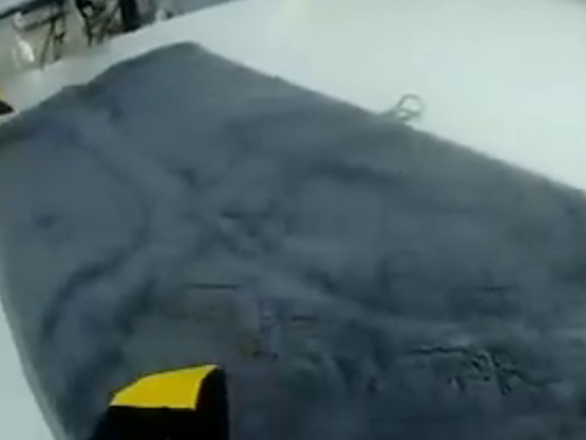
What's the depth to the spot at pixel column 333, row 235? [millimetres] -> About 257 millimetres
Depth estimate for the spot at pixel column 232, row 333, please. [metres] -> About 0.213 metres
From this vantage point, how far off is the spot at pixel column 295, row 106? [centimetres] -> About 39.5 centimetres
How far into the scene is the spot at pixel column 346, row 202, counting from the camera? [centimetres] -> About 27.9 centimetres
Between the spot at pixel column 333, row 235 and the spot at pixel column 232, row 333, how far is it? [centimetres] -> About 8.3 centimetres
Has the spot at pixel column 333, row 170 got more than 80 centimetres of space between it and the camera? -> Nope
